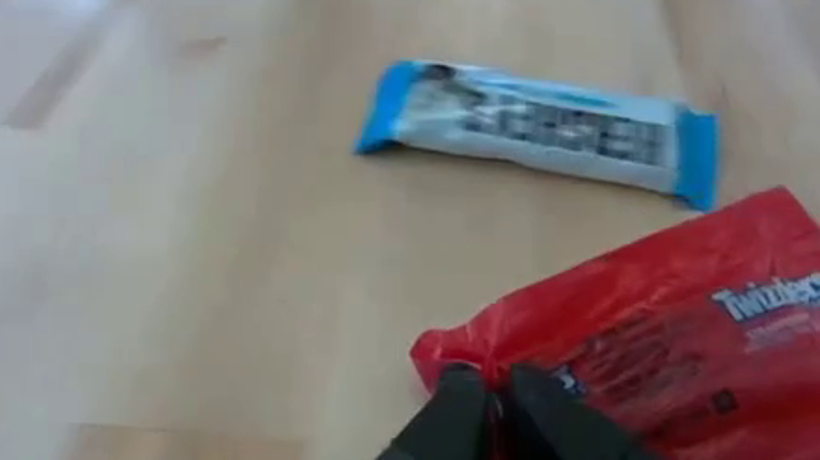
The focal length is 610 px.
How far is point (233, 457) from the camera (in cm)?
9.3
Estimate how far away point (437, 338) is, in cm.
10.4
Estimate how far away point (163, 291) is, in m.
0.109
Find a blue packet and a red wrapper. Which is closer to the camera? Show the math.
Blue packet: at (463, 110), depth ≈ 13.2 cm
Red wrapper: at (768, 308), depth ≈ 10.0 cm
Comparison: 10.0 < 13.2
Answer: red wrapper
